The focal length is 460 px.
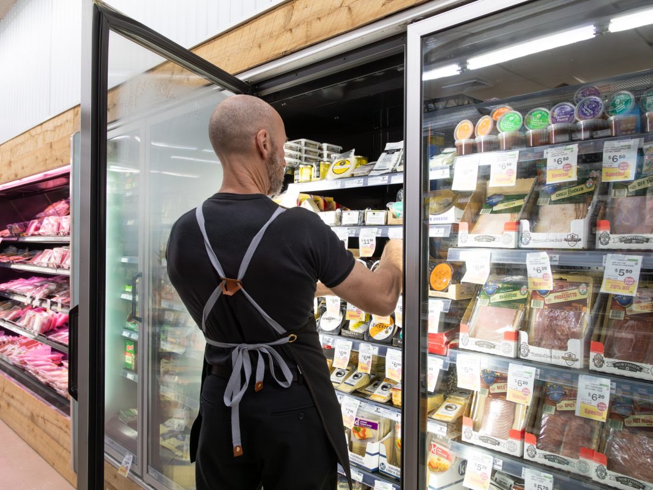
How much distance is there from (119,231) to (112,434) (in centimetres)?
102

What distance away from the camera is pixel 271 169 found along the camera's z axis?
1480 millimetres

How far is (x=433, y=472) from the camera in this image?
73.8 inches

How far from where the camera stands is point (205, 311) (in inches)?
53.5

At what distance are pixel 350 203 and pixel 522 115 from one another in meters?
1.24

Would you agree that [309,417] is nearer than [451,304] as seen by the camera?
Yes

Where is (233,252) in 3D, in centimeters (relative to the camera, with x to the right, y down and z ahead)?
(-26, 2, 129)

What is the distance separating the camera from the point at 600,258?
151cm

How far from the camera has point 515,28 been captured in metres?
1.50

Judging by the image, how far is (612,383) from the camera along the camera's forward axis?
147 cm

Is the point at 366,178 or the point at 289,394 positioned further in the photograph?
the point at 366,178

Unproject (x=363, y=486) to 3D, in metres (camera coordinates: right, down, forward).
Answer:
(0.19, 1.25, 2.38)

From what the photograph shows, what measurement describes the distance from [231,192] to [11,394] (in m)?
4.27

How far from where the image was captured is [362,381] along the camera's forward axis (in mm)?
2433

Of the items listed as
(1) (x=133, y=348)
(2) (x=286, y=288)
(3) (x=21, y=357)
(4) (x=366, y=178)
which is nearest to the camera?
(2) (x=286, y=288)

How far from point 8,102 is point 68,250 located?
2.27 metres

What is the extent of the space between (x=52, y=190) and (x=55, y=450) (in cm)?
303

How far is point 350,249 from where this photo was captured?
273 cm

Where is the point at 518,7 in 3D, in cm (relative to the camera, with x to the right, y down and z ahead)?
(58, -72, 139)

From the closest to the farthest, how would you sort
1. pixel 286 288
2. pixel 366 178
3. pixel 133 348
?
pixel 286 288 → pixel 366 178 → pixel 133 348

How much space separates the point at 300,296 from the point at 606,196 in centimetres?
116

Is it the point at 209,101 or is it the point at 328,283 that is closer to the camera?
the point at 328,283

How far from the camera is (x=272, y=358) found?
4.36 feet
